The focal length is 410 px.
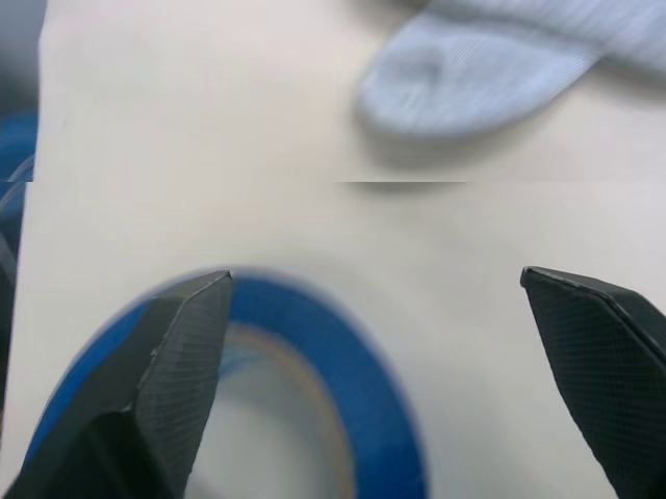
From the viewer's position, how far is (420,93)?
0.18 metres

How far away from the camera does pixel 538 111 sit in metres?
0.17

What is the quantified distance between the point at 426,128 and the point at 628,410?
127mm

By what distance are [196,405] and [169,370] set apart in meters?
0.01

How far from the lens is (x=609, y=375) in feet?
0.23

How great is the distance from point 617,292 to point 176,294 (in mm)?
80

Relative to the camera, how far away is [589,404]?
0.07 m

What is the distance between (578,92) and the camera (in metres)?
0.17

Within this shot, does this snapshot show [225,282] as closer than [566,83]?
Yes

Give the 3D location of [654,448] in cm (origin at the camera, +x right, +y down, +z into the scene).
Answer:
(4.8, 3.0, 6.1)

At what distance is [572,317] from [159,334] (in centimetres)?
7.6

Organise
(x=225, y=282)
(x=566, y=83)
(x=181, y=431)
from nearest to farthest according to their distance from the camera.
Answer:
(x=181, y=431), (x=225, y=282), (x=566, y=83)

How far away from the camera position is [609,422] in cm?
7.0

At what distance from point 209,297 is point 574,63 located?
170mm

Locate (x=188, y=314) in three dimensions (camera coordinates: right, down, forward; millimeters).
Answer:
(-26, 12, 73)

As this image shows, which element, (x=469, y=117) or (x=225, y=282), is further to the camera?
(x=469, y=117)

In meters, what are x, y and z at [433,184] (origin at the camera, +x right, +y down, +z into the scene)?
(0.040, -0.026, 0.160)

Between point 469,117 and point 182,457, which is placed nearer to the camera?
point 182,457

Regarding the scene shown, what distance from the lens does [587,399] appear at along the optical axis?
0.249 ft

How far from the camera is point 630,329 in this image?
6.5 centimetres

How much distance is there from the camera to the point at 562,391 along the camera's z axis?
8.5cm

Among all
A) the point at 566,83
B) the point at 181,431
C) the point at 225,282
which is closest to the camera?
the point at 181,431
